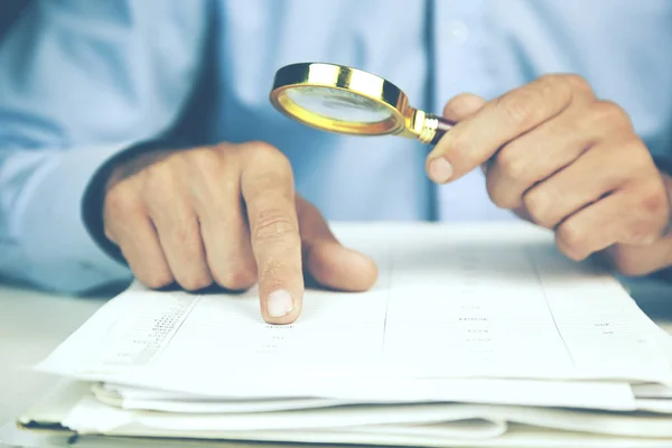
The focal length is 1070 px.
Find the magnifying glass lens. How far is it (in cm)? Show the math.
Pixel: (338, 104)
Opposite edges: (286, 93), (391, 115)
Span in pixels = sqrt((391 - 286)^2 + (115 - 93)^2) = 107 px
Actual span: about 5.3 cm
Distance from the camera = focal length * actual span / span in pixels = 1070 * 5.3 / 107 = 53.0 cm
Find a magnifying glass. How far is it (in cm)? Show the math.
Pixel: (351, 103)
Opposite edges: (274, 83), (449, 128)
Span in pixels = sqrt((449 - 274)^2 + (128 - 83)^2) = 181 px
Actual span: about 8.8 cm
Distance from the camera = focal length * actual span / span in pixels = 1070 * 8.8 / 181 = 52.0 cm
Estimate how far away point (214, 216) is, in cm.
55.9
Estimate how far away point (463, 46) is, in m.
0.76
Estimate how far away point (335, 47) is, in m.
0.79
